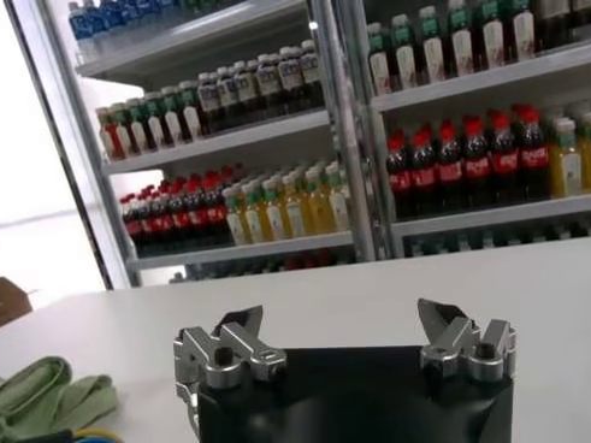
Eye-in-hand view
point (214, 199) camera distance: 135 centimetres
point (520, 247) distance from point (533, 419): 36 centimetres
point (31, 249) observed depth: 270 centimetres
more distant of point (126, 389) / point (246, 187): point (246, 187)
point (533, 419) camera distance: 30 centimetres
depth at point (157, 99): 137 centimetres
viewer distance to point (520, 247): 60 centimetres
